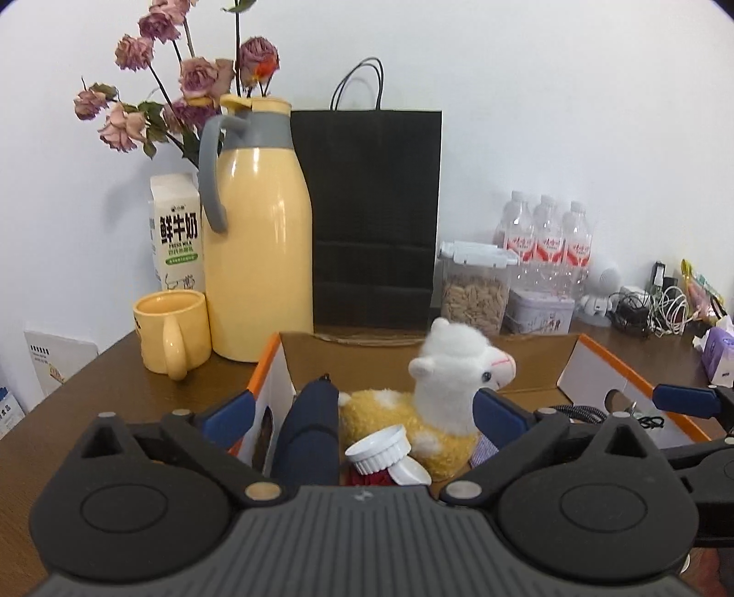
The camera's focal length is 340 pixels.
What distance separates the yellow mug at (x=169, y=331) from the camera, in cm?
31.2
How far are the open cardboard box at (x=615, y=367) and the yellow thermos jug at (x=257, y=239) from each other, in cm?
39.2
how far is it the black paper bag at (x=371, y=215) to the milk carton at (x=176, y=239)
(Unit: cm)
28.5
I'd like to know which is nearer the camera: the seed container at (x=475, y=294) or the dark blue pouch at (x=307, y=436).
dark blue pouch
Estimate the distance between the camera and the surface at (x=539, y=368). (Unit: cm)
33.9
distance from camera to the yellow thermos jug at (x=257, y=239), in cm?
35.2
